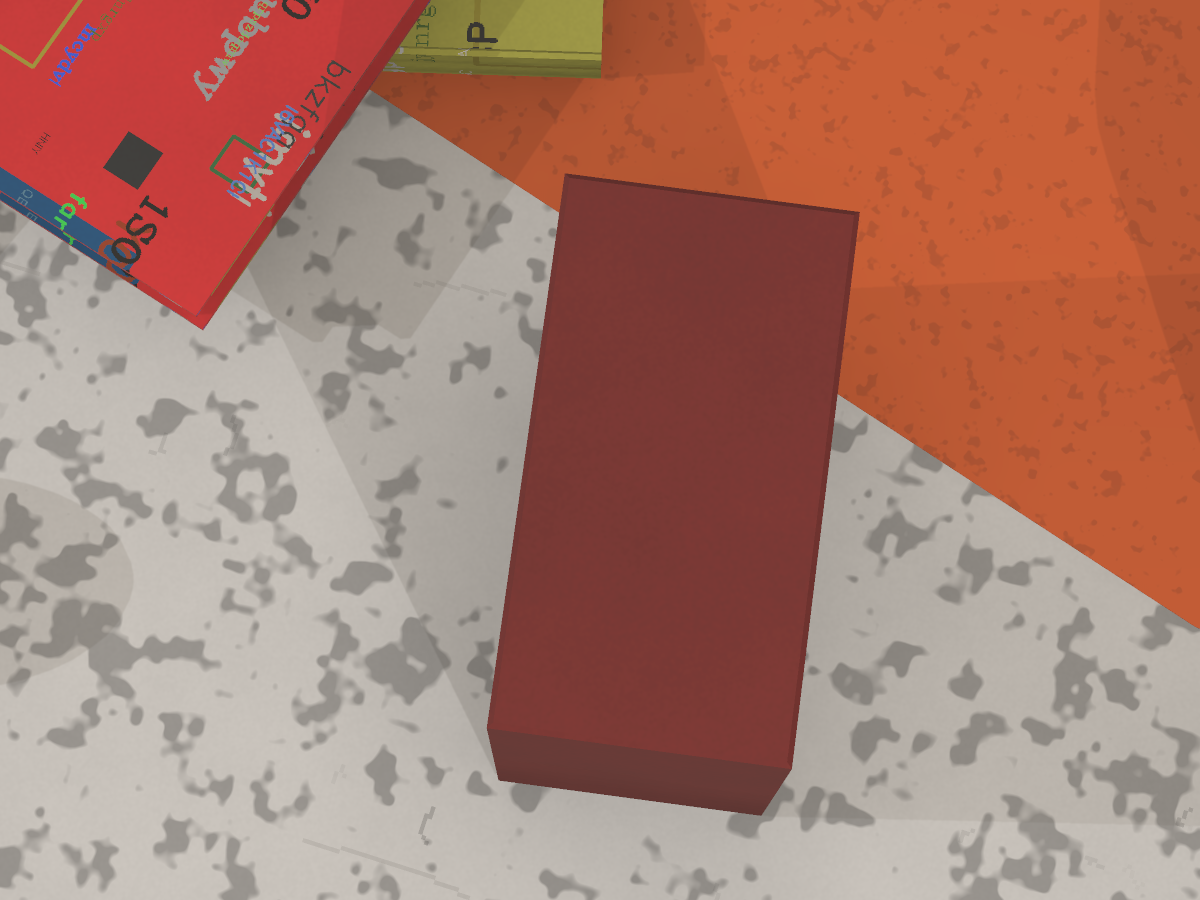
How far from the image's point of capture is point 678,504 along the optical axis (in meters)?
0.445

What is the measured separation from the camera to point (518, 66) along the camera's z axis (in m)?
0.529

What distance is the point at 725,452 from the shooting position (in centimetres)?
44.6

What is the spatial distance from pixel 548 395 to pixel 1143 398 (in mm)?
121

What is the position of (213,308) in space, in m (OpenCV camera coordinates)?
(-0.061, -0.022, 0.514)

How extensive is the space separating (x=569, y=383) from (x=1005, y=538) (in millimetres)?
102

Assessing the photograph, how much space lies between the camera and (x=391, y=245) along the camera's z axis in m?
0.528

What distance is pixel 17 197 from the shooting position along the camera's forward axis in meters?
0.508

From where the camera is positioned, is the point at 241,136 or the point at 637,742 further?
the point at 241,136

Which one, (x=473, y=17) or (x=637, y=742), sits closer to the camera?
(x=637, y=742)

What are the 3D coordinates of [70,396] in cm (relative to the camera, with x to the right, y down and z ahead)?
(-8.5, -0.9, 52.3)

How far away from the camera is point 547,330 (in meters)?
0.450

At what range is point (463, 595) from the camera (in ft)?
1.697

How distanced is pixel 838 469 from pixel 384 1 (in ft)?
0.339

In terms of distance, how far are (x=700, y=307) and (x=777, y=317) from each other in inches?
0.42

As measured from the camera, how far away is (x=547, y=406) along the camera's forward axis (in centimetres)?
44.8
